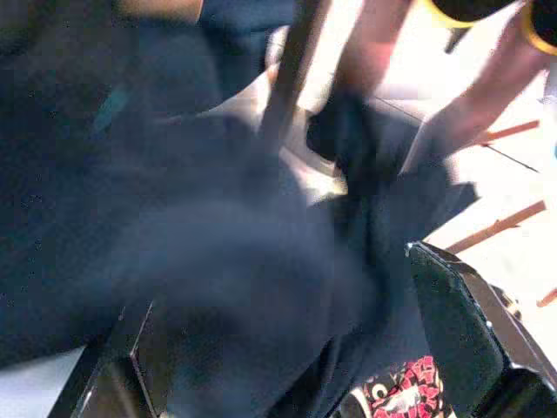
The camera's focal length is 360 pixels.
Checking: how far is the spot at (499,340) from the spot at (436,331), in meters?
0.024 meters
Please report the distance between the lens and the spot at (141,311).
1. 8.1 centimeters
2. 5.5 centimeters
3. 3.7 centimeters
1.
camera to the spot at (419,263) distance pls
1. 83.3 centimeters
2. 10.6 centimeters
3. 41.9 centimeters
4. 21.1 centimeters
2.
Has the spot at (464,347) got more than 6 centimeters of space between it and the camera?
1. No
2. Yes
2.
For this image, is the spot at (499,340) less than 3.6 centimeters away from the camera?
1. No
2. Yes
1.
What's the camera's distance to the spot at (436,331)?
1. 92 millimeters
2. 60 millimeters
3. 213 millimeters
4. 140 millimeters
1.
